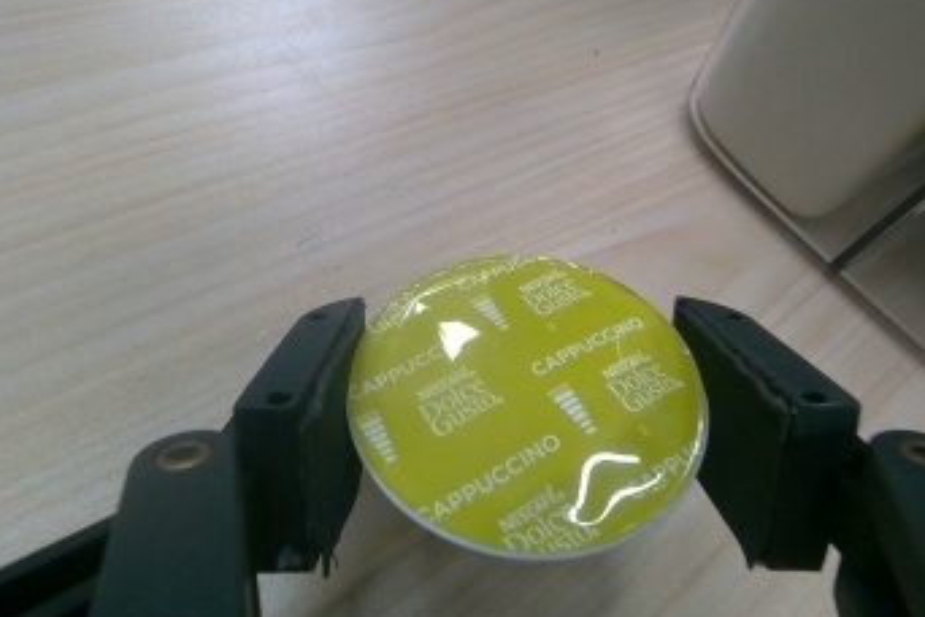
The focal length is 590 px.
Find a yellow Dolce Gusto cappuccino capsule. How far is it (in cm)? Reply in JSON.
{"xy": [528, 396], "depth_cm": 7.4}
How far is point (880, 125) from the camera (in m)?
0.148
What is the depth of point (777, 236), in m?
0.176
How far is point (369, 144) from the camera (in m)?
0.167
